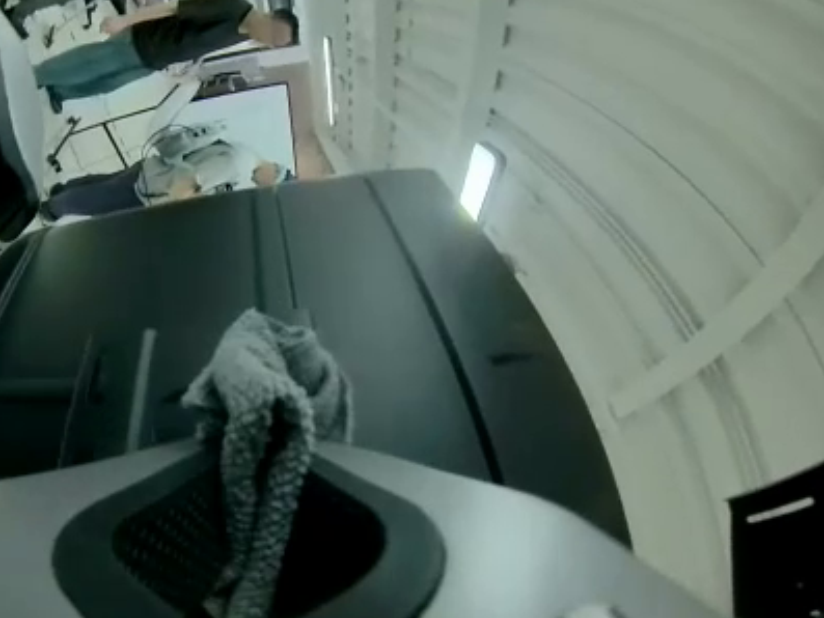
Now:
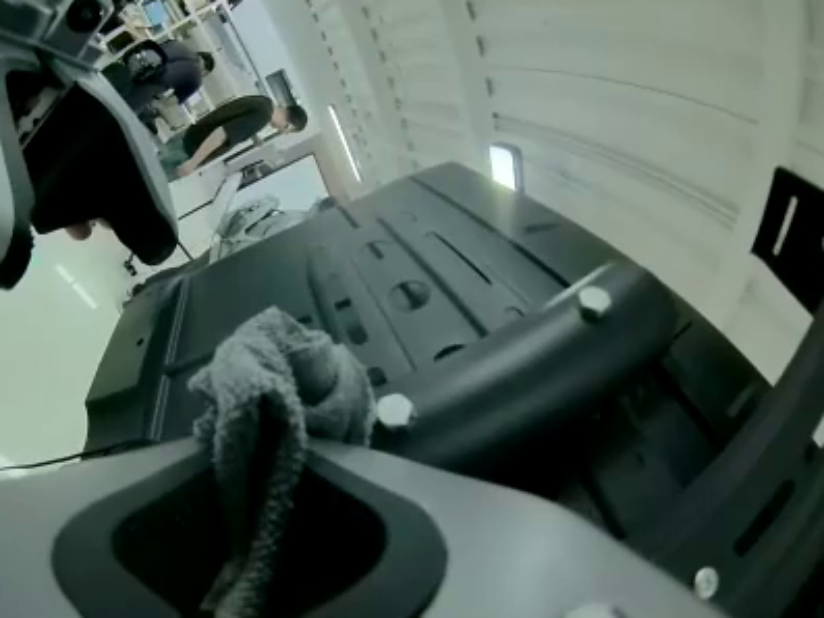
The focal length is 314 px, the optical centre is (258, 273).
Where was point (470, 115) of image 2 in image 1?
[467, 100]
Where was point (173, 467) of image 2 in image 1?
on the gripper
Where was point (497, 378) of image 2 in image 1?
moved
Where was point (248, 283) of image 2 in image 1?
[89, 283]
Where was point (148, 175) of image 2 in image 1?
moved
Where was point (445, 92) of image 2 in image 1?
[449, 67]
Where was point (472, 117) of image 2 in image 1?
[468, 103]
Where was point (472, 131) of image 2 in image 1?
[462, 118]
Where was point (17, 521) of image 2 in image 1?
on the gripper
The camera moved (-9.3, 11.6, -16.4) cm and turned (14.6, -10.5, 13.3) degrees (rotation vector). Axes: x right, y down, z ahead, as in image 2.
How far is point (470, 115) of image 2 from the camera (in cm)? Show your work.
In image 1: (467, 100)
Lens distortion: too large to triangulate
Depth by eye ≈ 179.8 cm
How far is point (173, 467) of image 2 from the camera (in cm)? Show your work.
In image 1: it moves with the camera, so can't triangulate
Depth by eye ≈ 7.4 cm
